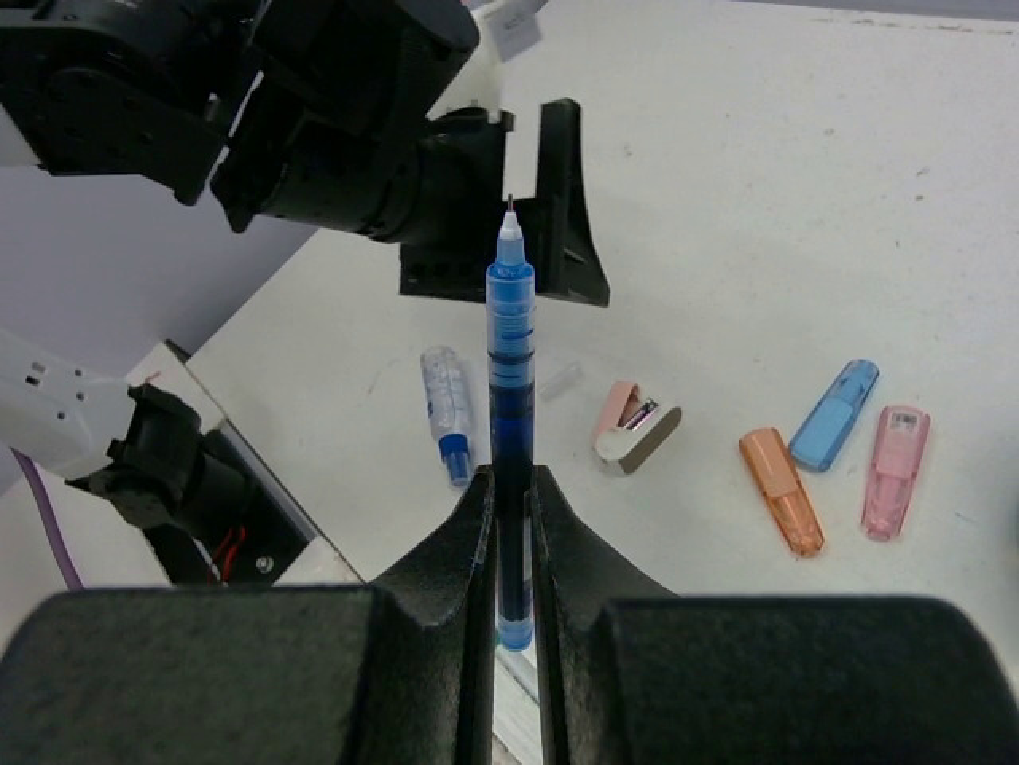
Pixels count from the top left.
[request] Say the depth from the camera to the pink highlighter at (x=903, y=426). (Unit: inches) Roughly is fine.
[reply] 15
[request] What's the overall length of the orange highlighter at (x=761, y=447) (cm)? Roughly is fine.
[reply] 8
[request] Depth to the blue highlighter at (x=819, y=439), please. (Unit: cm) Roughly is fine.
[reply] 39
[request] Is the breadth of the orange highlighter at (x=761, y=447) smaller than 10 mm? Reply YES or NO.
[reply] NO
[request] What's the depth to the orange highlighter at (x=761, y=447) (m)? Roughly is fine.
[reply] 0.40
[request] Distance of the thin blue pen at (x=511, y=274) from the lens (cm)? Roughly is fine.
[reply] 12
